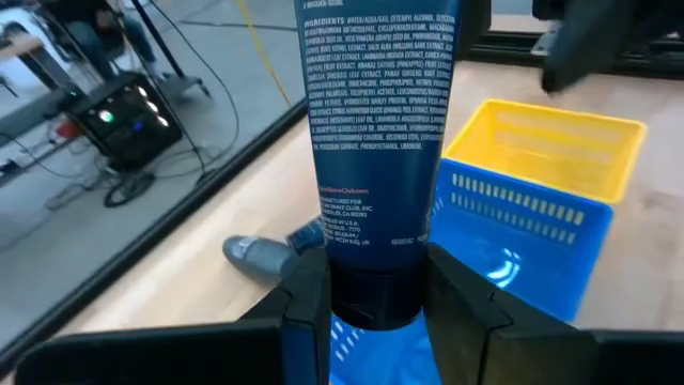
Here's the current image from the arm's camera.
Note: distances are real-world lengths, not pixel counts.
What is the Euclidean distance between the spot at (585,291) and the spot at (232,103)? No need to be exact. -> 2.8 m.
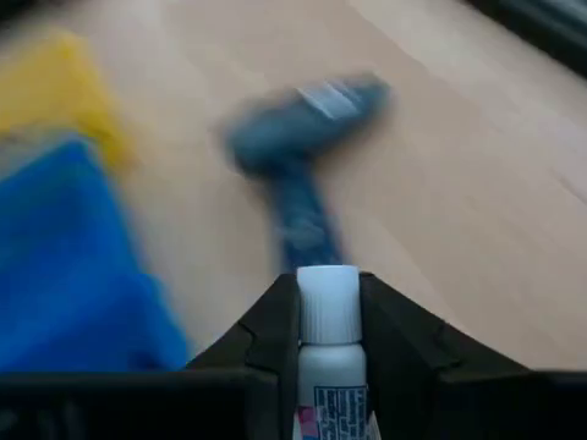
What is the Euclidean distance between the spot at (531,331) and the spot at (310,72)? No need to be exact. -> 0.2 m.
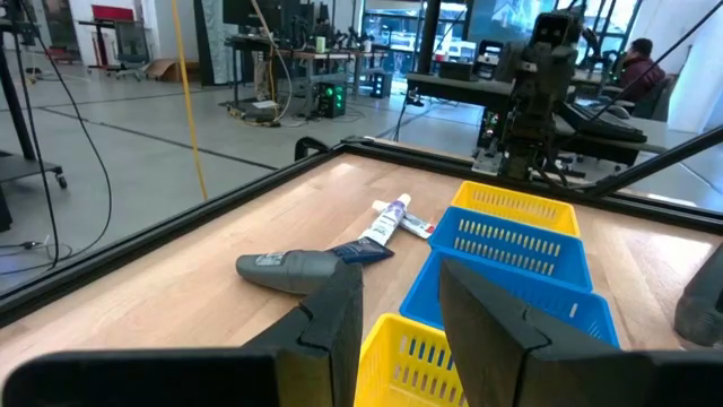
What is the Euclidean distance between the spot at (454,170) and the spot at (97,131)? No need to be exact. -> 4.2 m.
